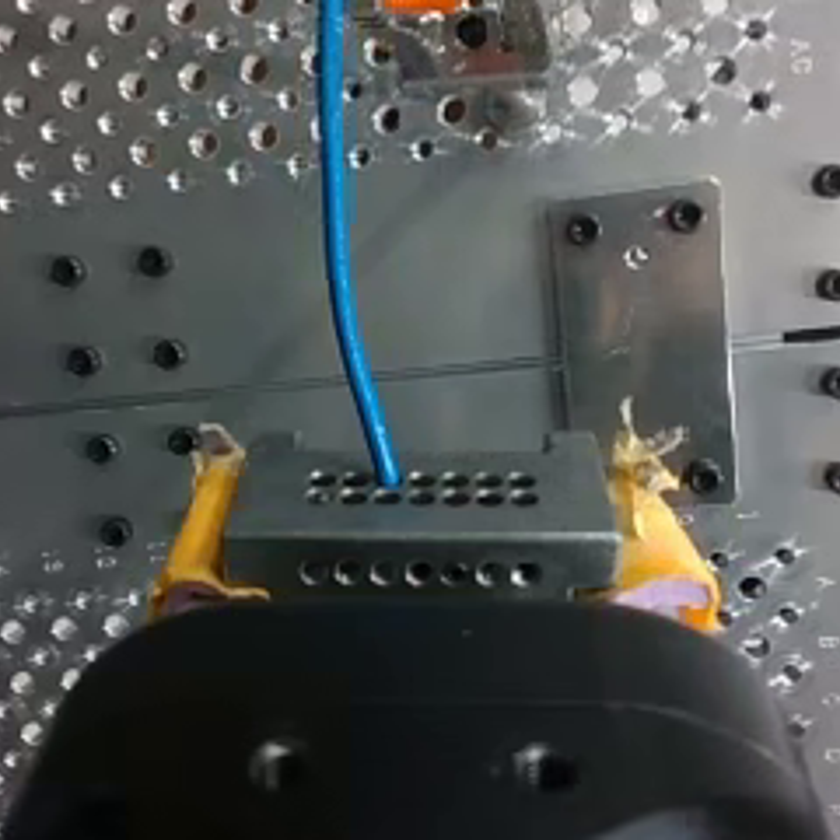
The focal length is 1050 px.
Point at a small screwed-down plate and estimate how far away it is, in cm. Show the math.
Location: (638, 239)
Opposite edges: (562, 353), (726, 341)
Size in the image = √((726 - 562)² + (353 - 341)²) = 164 px
Real size ≈ 5.0 cm
Depth = focal length · real size / size in the image = 1050 · 5.0 / 164 = 32.0 cm
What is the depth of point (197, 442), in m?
0.358
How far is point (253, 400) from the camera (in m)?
0.353
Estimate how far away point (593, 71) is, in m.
0.316
